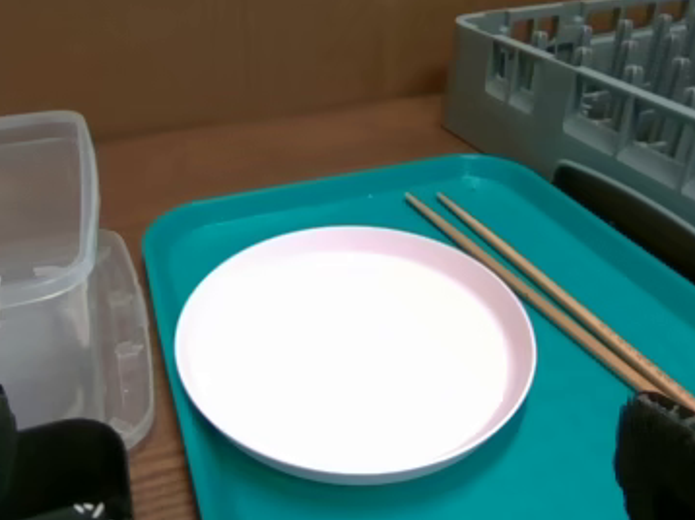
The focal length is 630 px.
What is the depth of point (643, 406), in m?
0.09
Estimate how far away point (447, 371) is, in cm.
32.7
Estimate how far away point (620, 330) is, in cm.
36.0
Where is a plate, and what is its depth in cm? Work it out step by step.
Location: (358, 340)
Opposite edges: (175, 356), (534, 356)
Span in the image = 534 - 175 = 359 px
Actual span ≈ 18.2 cm
Depth = focal length · actual span / span in the image = 630 · 18.2 / 359 = 31.9 cm
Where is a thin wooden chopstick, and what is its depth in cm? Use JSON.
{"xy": [577, 309], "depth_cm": 36.7}
